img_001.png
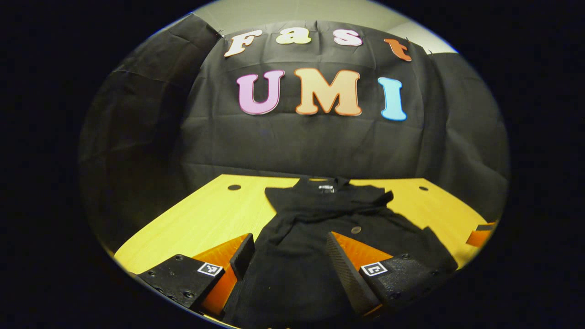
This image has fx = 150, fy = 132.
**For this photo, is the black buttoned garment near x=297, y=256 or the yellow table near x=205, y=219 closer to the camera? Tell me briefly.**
It's the black buttoned garment.

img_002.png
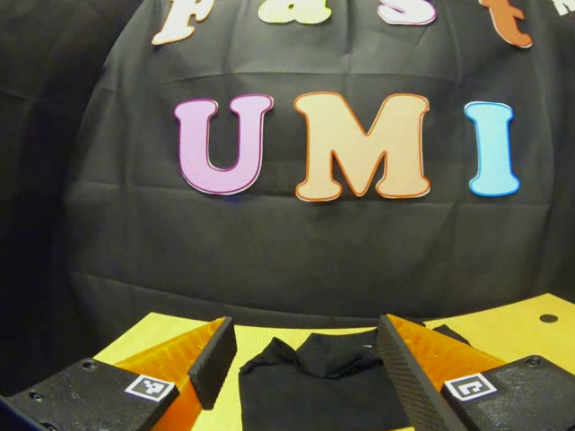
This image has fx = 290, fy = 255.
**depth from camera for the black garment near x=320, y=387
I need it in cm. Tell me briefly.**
Depth: 35.9 centimeters.

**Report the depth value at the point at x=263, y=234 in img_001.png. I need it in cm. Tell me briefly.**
Close to 24.8 centimeters.

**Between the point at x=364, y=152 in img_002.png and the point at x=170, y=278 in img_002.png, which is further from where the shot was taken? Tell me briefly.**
The point at x=170, y=278 in img_002.png.

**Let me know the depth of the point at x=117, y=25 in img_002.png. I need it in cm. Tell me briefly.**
Looks like 65.9 centimeters.

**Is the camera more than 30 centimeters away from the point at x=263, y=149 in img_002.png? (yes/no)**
yes

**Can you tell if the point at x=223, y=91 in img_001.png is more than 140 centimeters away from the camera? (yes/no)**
no

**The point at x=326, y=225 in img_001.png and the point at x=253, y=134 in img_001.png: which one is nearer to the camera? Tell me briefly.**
The point at x=326, y=225 in img_001.png is closest.

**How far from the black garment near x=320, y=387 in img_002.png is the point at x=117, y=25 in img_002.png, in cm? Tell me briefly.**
About 128.9 centimeters apart.

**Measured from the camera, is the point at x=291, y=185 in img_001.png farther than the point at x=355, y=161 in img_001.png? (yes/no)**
no

